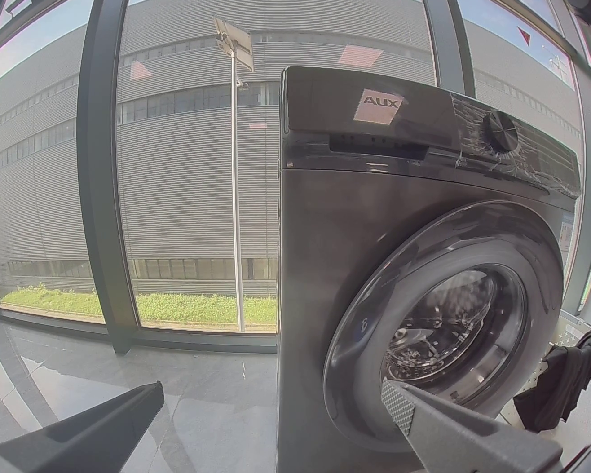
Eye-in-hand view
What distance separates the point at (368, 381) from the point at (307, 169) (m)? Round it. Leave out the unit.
0.30
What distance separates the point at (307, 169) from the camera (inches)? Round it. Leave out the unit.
10
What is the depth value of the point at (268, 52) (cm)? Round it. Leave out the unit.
80
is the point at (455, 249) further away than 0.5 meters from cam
Nope.
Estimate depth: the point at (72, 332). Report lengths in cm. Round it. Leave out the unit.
88
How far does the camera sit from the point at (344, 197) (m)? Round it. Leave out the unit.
0.27
